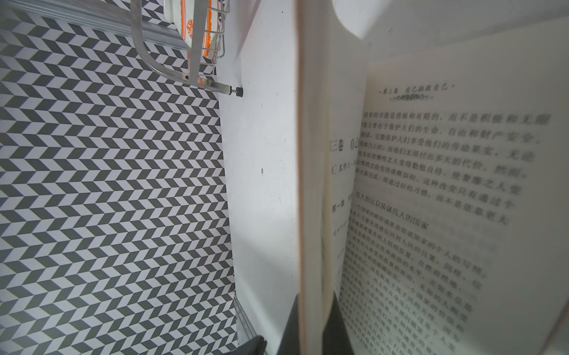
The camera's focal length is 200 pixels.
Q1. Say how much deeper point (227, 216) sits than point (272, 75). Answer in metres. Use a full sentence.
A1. The camera's distance to point (227, 216) is greater than its distance to point (272, 75) by 0.389 metres.

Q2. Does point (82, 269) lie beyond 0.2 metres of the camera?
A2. Yes

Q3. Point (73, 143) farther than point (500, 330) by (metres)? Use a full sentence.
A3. Point (73, 143) is more remote from the camera than point (500, 330) by 0.367 metres.

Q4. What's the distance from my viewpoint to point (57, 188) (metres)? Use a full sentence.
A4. In this image, the depth of point (57, 188) is roughly 0.433 metres.

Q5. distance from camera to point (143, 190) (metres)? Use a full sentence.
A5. The camera sees point (143, 190) at a depth of 0.519 metres.

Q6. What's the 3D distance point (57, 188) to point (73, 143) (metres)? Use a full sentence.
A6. Measured point to point, point (57, 188) and point (73, 143) are 0.097 metres apart.

